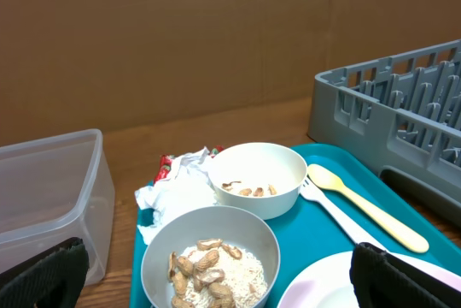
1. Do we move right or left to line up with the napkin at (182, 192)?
left
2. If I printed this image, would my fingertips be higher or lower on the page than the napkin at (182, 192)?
lower
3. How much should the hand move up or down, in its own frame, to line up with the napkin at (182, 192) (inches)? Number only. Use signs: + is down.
4.3
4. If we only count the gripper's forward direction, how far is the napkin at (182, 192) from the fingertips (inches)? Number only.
7.8
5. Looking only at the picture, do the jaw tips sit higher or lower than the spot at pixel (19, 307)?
higher
